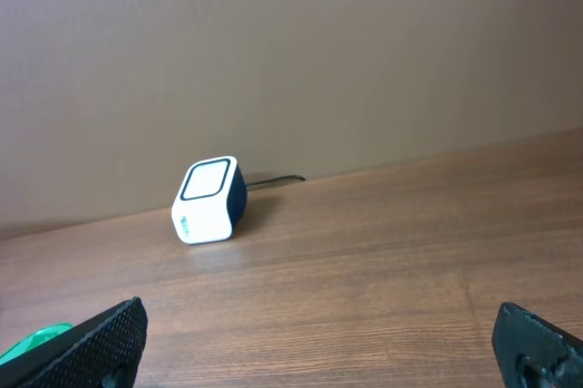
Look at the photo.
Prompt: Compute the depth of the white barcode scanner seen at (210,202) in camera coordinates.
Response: It's 51.1 centimeters away.

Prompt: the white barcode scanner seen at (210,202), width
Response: I'd estimate 11.5 centimeters.

